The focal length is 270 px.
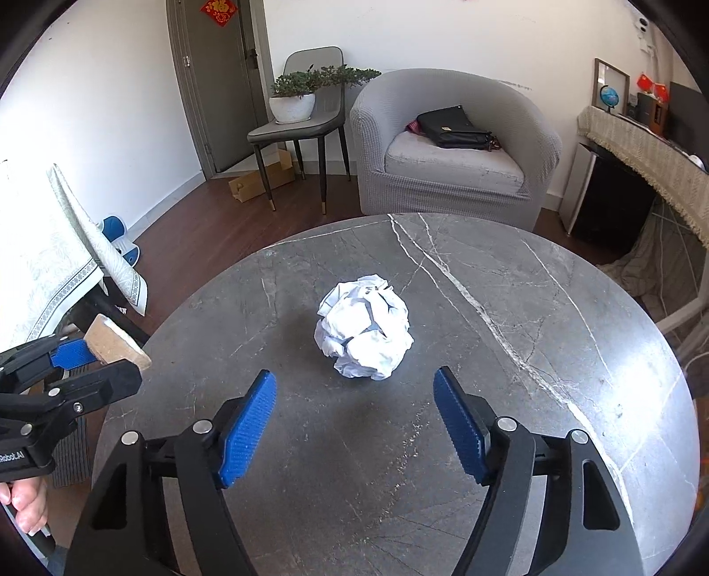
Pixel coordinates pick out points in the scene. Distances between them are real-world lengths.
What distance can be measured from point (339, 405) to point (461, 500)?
0.265 ft

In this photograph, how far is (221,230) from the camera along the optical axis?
4.159 feet

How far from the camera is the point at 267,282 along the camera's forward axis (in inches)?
7.92

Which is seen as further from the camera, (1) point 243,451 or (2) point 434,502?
(2) point 434,502

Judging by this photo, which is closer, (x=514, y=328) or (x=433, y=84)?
(x=514, y=328)

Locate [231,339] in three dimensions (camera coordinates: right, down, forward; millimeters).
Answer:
(-82, 27, 167)

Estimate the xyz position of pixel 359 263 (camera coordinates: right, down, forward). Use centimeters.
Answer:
(0.4, -2.7, 20.7)

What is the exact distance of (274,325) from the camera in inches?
6.83

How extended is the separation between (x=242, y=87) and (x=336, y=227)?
2557 millimetres

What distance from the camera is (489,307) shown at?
6.65 inches

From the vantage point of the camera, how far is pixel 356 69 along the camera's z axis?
930 mm

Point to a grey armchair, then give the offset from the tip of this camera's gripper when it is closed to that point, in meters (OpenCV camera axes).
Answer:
[457, 146], offset (0.379, -0.596, 0.710)

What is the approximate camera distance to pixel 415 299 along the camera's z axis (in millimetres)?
179

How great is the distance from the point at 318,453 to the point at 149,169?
2.149m

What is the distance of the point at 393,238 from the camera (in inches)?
8.89

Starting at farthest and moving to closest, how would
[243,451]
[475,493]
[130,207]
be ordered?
[130,207]
[475,493]
[243,451]

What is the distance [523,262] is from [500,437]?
0.590ft

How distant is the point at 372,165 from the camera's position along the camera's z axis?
2.734 feet
